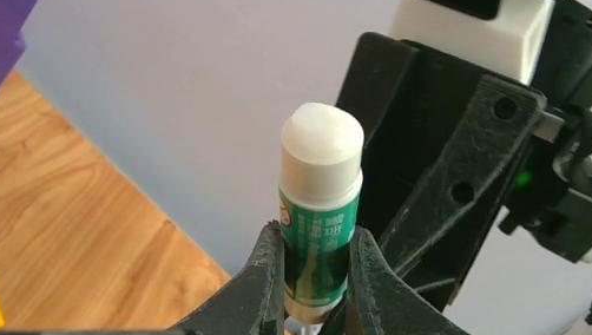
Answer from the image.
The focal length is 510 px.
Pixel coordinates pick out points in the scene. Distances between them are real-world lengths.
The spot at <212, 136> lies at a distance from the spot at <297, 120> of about 0.628 m.
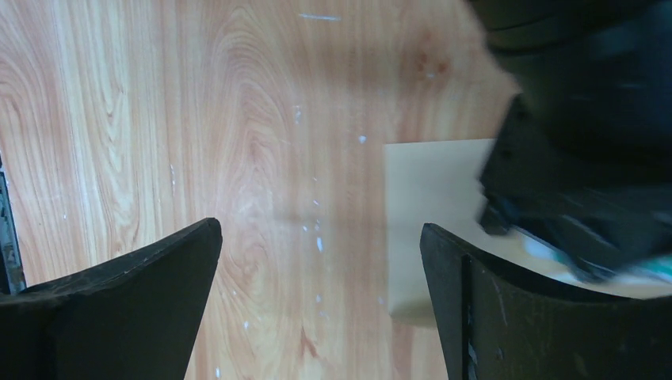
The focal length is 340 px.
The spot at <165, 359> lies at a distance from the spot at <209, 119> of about 0.141 m.
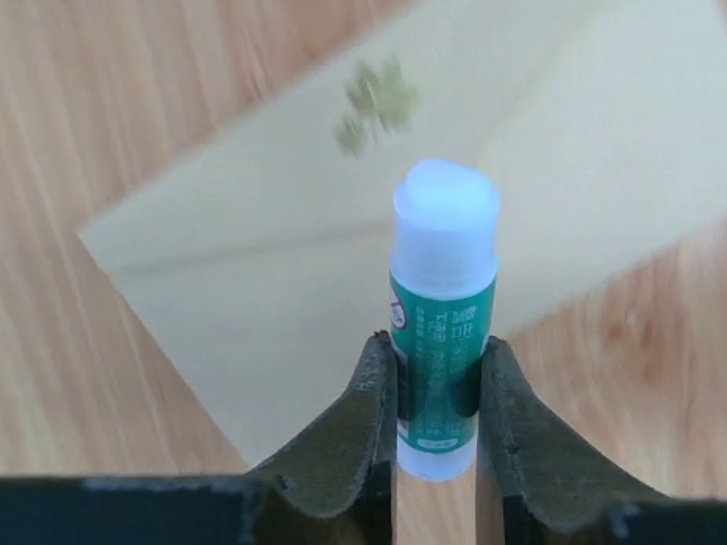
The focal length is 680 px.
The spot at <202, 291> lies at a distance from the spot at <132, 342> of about 0.036 m.
